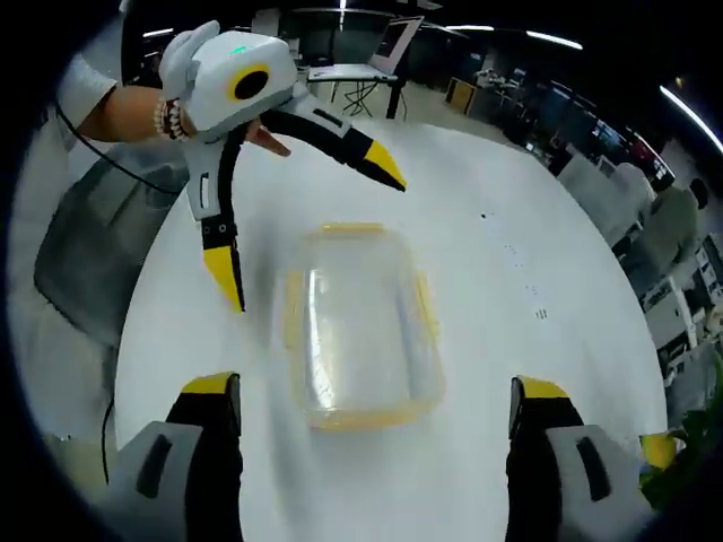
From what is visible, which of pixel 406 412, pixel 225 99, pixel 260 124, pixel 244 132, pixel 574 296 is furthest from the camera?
pixel 574 296

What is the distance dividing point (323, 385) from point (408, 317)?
0.119m

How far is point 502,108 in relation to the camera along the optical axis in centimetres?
347.2

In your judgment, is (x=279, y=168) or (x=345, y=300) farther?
(x=279, y=168)

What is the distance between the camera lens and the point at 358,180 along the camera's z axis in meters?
0.410

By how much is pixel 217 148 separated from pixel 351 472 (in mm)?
281

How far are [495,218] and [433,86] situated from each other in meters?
5.531

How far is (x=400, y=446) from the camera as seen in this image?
0.182 metres

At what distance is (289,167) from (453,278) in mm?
357

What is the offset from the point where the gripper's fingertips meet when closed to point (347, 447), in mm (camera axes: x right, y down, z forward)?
(-32, 102, 48)

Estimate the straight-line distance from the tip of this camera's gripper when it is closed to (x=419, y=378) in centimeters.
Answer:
11.8

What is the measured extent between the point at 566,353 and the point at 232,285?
429mm

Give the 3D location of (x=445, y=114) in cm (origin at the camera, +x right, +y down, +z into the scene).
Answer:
(135.3, -287.3, 343.6)

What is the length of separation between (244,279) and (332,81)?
640 millimetres

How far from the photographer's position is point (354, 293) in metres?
0.274

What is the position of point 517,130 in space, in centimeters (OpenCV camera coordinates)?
(297.6, -291.2, 348.4)

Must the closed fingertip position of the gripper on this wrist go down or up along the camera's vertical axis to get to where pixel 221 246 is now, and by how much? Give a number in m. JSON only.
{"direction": "up", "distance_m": 0.075}

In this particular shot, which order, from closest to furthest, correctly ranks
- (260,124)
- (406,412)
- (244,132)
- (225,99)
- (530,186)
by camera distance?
(225,99)
(244,132)
(260,124)
(406,412)
(530,186)

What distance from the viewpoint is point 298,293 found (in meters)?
0.263

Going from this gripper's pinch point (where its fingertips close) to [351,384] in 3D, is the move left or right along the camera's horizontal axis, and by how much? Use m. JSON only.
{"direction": "left", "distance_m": 0.029}

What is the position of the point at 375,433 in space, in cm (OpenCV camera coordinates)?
(0.5, 14.7, 18.8)

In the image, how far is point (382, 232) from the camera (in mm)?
338

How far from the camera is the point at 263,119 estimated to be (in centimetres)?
14.7

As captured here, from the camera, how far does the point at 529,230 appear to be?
1.373 feet

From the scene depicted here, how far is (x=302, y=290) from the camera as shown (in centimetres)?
26.5

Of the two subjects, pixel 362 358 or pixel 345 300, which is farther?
pixel 345 300

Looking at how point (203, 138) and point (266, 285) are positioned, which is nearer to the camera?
point (203, 138)
